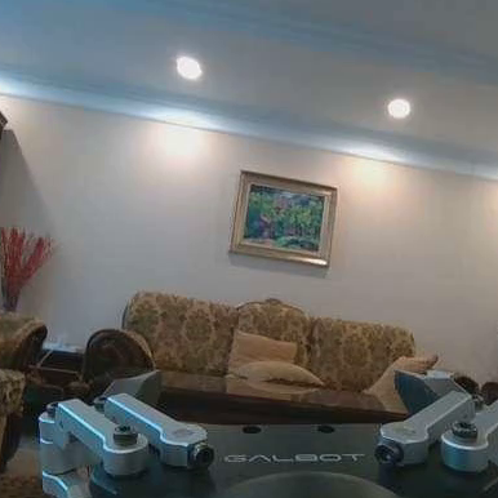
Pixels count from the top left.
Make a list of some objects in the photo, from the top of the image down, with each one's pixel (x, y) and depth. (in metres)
framed painting: [279, 218], 4.066 m
brown floral sofa: [179, 333], 3.492 m
beige cushion: [247, 347], 3.460 m
beige cushion: [289, 373], 2.987 m
dark wooden side table: [49, 378], 2.833 m

